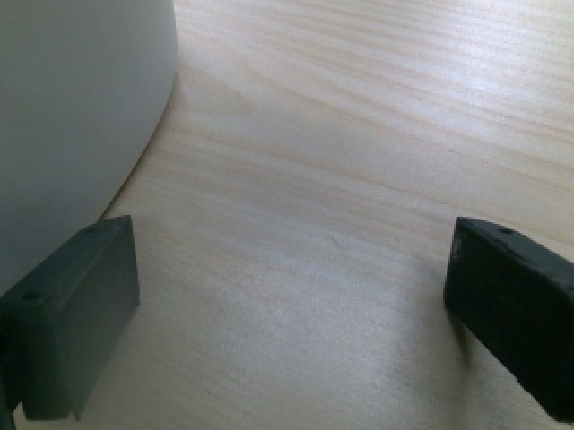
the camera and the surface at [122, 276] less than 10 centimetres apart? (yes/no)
yes
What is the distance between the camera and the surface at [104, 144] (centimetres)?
9.0 centimetres
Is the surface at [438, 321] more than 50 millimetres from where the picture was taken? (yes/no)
yes
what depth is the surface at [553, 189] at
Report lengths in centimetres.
12.7 centimetres
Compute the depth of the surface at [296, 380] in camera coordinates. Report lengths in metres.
0.100 metres
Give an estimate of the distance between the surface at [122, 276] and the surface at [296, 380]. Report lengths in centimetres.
5.1 centimetres
